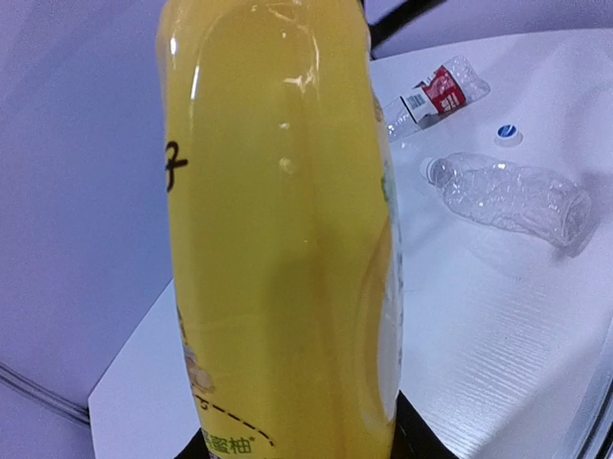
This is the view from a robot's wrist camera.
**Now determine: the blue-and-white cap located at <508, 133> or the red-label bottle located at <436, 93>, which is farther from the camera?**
The red-label bottle.

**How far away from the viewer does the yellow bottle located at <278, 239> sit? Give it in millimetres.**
54 millimetres.

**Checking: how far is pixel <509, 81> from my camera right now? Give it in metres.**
0.400 metres.

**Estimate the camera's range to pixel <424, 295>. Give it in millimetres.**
294 millimetres.

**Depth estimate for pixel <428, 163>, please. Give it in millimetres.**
367 millimetres.

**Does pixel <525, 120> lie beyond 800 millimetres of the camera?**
No.

